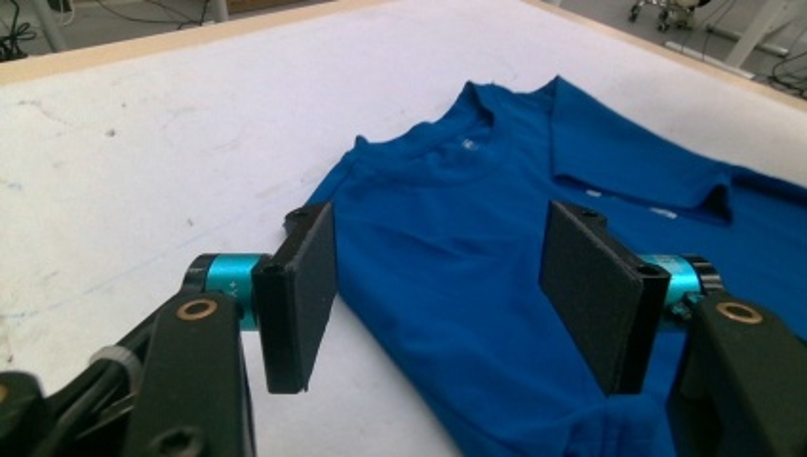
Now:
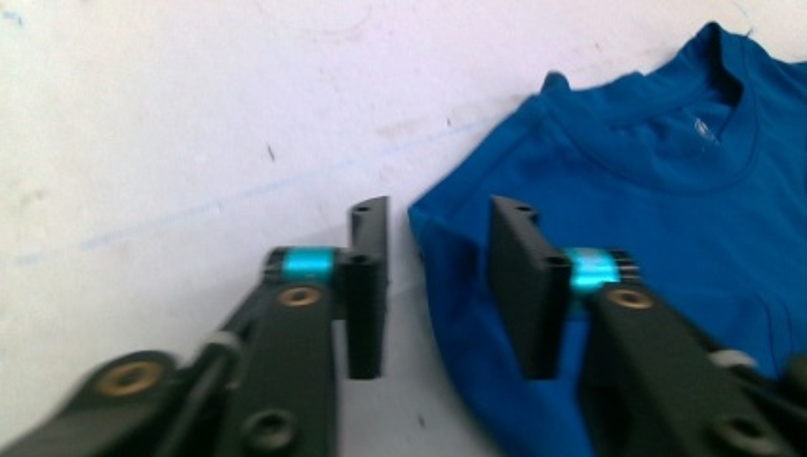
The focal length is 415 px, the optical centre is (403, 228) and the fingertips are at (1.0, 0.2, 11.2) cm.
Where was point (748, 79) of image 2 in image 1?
[501, 108]
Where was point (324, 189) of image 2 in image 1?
[226, 234]
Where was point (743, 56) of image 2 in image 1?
[495, 95]
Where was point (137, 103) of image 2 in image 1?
[102, 214]
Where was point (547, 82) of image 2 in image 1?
[355, 142]
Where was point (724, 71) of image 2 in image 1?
[483, 107]
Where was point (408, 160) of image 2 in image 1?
[276, 207]
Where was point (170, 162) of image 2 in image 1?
[128, 240]
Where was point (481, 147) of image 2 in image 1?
[318, 189]
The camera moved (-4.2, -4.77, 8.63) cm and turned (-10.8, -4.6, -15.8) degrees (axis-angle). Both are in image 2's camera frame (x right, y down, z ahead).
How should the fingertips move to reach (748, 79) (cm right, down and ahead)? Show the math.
Match in image 1: (501, 108)
Lens distortion: small
Corrected for the turn = (501, 108) rotated by (10.8, 4.6, 15.8) degrees = (589, 54)
Parallax in x = 589 - 748 = -159 px
Pixels from centre = 589 - 403 = 186 px
Depth = (focal length * move right - pixels from centre * move ahead) / parallax = (415 * (-4.2) - 186 * 8.63) / (-159) = (-1743 - 1605.18) / (-159) = -3348.18 / (-159) = 21.1 cm
Right of the camera ~ 17.8 cm
Down from the camera ~ -7.7 cm
From the fingertips = (right, down, depth) - fingertips = (17.8, -7.7, 21.1) - (1.0, 0.2, 11.2) = (16.8, -7.9, 9.9) cm
If I closed now, would that point be between the fingertips? no
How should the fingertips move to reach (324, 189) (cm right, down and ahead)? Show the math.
Match in image 1: (226, 234)
Lens distortion: small
Corrected for the turn = (226, 234) rotated by (10.8, 4.6, 15.8) degrees = (276, 113)
Parallax in y = 113 - 189 = -76 px
Pixels from centre = 113 - 228 = -115 px
Depth = (focal length * move down - pixels from centre * move ahead) / parallax = (415 * (-4.77) - (-115) * 8.63) / (-76) = (-1979.55 - (-992.45)) / (-76) = -987.1 / (-76) = 13.0 cm
Right of the camera = (x - centre x) * depth / focal length = (324 - 403) * 13.0 / 415 = -2.5 cm
Down from the camera = (y - centre y) * depth / focal length = (189 - 228) * 13.0 / 415 = -1.2 cm
From the fingertips = (right, down, depth) - fingertips = (-2.5, -1.2, 13.0) - (1.0, 0.2, 11.2) = (-3.5, -1.4, 1.8) cm
If I closed now, would that point be between the fingertips? no
